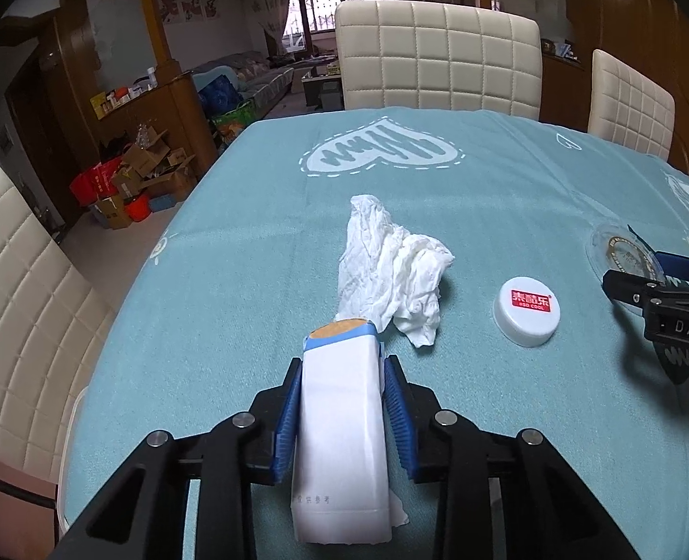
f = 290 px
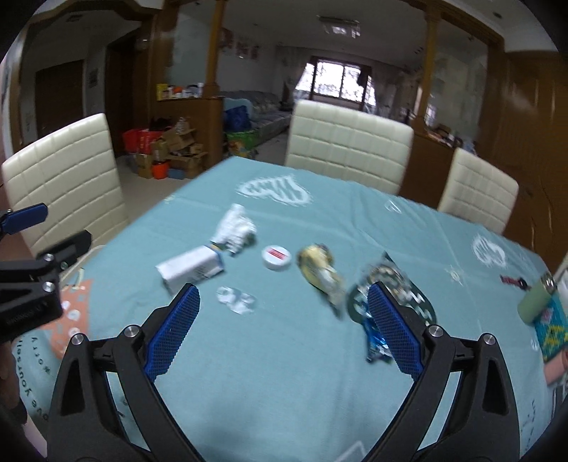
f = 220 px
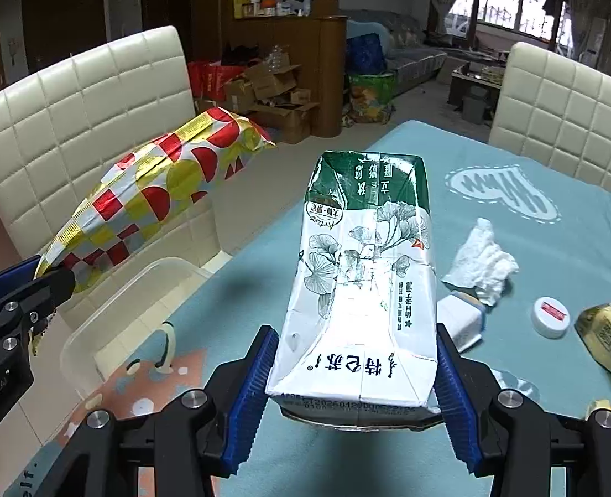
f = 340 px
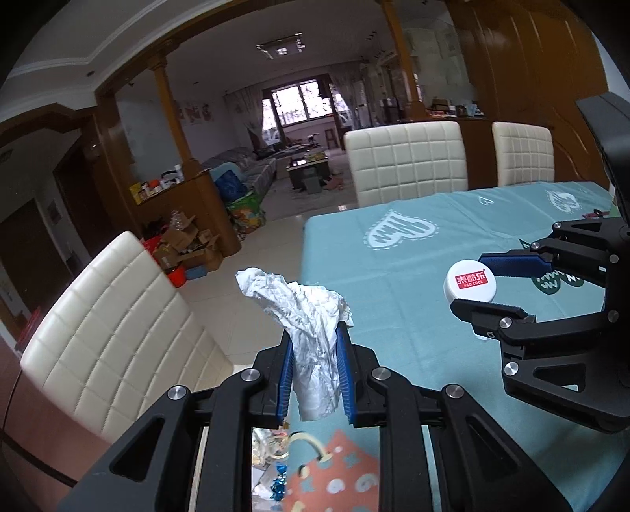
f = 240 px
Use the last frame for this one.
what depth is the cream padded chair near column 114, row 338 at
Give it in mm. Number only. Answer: 323
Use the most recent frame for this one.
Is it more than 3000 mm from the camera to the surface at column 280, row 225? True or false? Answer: false
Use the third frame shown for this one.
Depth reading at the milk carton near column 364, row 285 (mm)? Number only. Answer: 115
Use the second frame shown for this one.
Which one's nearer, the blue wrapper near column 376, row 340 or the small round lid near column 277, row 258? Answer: blue wrapper
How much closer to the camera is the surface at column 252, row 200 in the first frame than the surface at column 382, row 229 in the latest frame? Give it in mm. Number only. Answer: 275
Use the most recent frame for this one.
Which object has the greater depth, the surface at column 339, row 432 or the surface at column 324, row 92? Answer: surface at column 324, row 92
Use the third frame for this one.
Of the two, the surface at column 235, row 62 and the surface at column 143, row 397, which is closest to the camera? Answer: surface at column 143, row 397
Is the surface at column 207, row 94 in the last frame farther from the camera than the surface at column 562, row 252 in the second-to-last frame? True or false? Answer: true
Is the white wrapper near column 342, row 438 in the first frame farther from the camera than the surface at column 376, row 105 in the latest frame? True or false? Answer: false
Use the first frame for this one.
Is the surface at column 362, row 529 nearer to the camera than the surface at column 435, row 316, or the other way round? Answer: surface at column 362, row 529
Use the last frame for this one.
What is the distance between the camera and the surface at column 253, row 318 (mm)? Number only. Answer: 1513
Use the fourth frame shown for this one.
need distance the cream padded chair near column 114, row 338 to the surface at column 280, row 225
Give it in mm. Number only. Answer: 2347
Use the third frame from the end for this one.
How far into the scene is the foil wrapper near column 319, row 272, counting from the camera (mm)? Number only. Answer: 256
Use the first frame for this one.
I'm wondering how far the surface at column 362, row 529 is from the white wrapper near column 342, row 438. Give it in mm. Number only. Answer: 32
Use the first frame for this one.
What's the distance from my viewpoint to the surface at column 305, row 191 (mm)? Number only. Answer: 239
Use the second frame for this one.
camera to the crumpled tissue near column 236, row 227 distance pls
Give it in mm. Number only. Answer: 321
